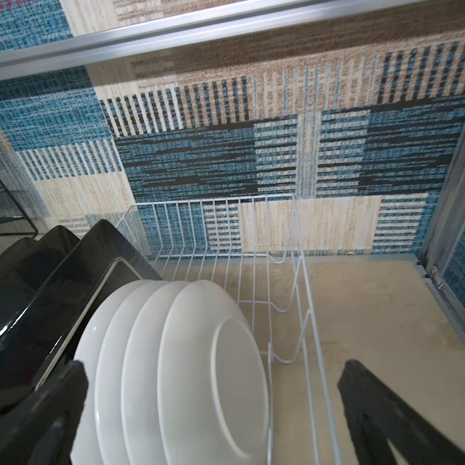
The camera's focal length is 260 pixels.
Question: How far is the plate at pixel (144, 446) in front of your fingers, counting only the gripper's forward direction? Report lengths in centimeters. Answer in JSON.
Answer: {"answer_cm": 4.0}

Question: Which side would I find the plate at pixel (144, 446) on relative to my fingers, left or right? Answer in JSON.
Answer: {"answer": "left"}

